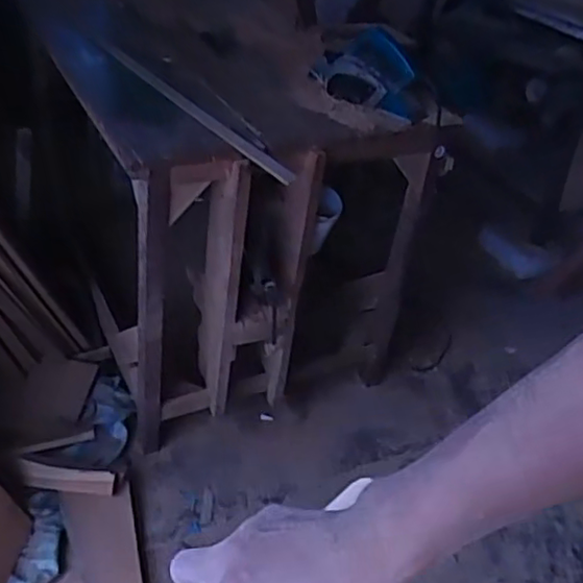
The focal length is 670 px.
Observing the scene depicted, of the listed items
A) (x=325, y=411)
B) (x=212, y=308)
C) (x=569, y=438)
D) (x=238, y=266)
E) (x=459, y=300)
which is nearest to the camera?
(x=569, y=438)

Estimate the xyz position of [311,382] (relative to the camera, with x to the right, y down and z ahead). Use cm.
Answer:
(5.1, 23.2, 173.1)

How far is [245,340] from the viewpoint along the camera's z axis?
1.457 meters

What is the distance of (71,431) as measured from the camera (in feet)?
5.088

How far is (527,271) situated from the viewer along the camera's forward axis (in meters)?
2.269

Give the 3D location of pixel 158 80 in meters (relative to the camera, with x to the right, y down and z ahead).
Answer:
(-0.287, -0.453, 1.418)

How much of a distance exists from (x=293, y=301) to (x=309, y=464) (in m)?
0.426

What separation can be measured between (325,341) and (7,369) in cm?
76.5

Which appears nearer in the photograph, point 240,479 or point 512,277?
point 240,479

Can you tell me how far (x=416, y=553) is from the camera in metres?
0.373

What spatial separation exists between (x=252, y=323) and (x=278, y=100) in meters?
0.473

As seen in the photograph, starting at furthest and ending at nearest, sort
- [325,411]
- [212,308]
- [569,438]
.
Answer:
[325,411]
[212,308]
[569,438]

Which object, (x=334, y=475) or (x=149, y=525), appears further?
(x=334, y=475)

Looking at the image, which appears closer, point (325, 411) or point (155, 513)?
point (155, 513)

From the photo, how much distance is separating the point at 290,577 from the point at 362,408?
1.441m

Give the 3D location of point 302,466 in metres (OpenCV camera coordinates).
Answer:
(0.027, 0.412, 1.591)

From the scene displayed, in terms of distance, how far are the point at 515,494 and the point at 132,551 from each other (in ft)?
3.786

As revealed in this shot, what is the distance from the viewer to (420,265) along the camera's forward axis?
226.4 cm

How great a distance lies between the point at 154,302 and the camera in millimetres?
1325

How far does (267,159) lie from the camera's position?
3.838 feet

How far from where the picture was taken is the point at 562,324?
2022mm

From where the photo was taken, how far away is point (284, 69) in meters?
1.471

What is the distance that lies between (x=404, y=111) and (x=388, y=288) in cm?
52.3
